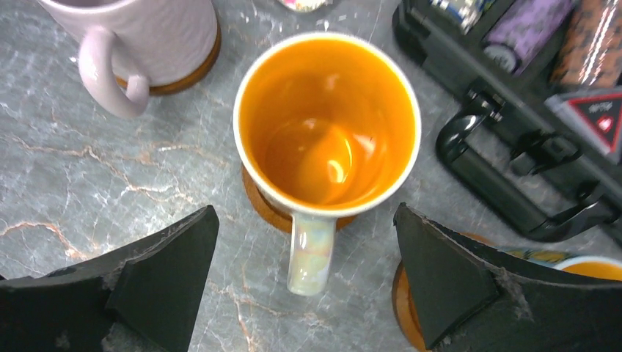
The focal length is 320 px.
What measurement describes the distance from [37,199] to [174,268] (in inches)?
9.08

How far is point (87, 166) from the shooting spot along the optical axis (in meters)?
0.26

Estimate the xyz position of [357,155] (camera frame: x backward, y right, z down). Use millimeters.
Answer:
(-249, 38, -17)

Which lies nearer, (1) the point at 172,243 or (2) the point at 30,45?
(1) the point at 172,243

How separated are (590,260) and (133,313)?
19.4 cm

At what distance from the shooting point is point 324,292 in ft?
0.85

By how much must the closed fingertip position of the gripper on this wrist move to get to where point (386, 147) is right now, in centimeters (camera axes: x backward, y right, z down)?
(-3.4, 4.6, -3.4)

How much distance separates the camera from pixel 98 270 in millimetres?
75

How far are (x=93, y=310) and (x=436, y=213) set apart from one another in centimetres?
26.3

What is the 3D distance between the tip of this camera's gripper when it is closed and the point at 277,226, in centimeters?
11.1

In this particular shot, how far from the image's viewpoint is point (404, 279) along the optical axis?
25.8 cm

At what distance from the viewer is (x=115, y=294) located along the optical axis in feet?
0.23

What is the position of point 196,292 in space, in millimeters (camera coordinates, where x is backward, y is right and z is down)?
(-121, -43, 44)

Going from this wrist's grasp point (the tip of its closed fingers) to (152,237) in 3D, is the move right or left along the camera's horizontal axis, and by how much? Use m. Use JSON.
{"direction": "left", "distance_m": 0.049}

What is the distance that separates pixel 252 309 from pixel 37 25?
30.2 cm

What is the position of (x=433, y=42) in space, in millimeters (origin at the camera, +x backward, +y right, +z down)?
(-252, 99, -108)

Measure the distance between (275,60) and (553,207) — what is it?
11.26 inches

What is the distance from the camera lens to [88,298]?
6.2 cm

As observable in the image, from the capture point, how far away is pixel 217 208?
0.26 metres

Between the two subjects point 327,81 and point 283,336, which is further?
point 283,336

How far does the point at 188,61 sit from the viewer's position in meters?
0.24

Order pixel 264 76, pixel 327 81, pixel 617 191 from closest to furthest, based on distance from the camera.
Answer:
pixel 264 76 → pixel 327 81 → pixel 617 191

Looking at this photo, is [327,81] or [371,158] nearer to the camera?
[327,81]

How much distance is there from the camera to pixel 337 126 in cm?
25.4

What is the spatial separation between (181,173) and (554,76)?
30.8 cm

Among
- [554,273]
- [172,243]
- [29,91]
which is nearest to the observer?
[554,273]

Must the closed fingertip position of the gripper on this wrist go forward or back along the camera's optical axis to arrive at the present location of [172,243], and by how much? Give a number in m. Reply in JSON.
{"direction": "back", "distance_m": 0.051}
